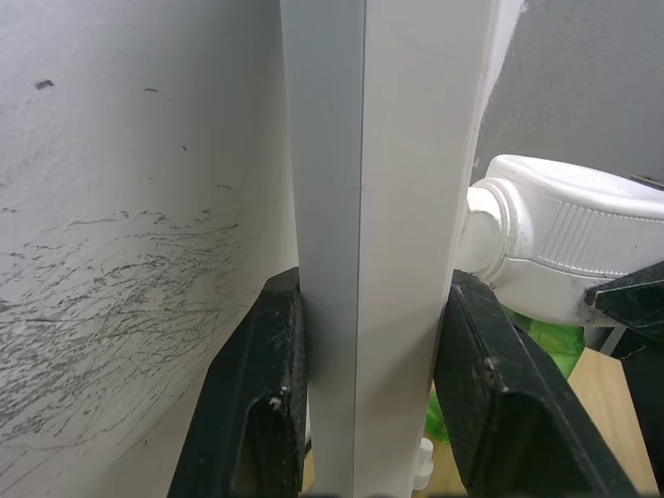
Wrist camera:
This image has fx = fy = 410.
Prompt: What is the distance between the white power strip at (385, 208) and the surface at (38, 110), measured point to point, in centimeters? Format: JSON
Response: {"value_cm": 6.7}

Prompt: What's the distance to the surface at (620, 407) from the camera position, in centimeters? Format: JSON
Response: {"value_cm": 43.6}

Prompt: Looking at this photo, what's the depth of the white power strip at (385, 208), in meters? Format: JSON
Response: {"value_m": 0.065}

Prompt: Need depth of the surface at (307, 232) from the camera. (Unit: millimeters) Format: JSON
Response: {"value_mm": 71}

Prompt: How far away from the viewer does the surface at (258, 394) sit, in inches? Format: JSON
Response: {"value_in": 2.4}

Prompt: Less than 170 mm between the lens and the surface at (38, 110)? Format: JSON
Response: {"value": true}

